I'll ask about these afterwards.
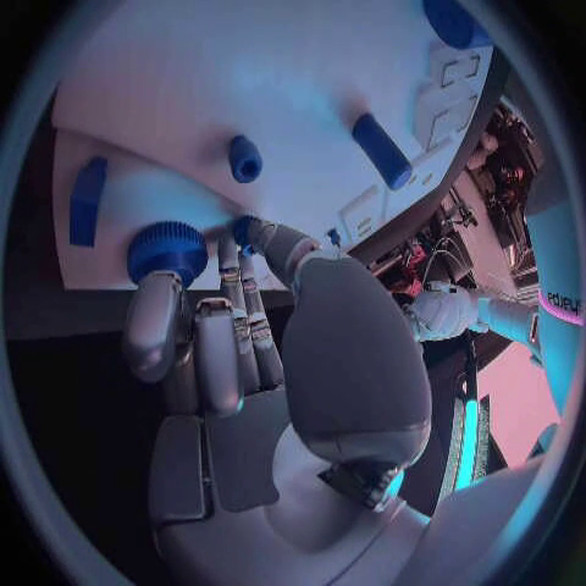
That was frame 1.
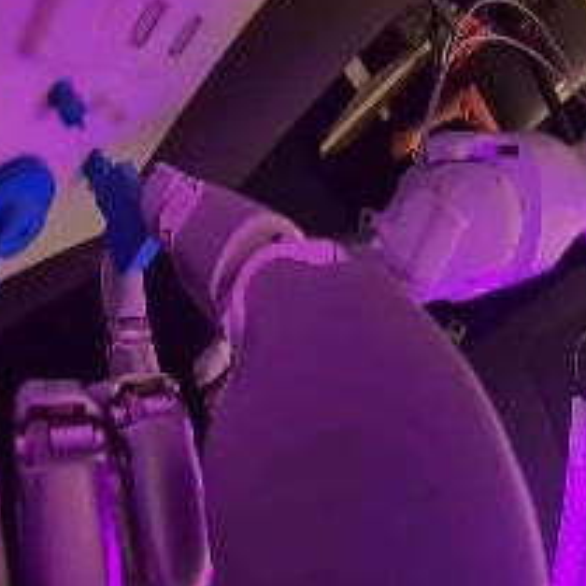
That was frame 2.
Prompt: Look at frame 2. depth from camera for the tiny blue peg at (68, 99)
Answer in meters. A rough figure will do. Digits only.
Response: 0.15

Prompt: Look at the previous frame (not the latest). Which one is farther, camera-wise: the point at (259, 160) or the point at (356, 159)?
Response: point at (356, 159)

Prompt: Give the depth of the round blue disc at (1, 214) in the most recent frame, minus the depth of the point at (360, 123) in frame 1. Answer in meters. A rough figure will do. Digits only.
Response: 0.09

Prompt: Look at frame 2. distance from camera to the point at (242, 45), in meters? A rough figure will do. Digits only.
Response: 0.27

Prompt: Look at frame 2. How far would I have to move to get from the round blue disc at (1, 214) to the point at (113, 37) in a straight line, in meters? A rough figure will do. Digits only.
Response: 0.09

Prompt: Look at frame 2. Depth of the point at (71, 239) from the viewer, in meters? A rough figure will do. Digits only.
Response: 0.29

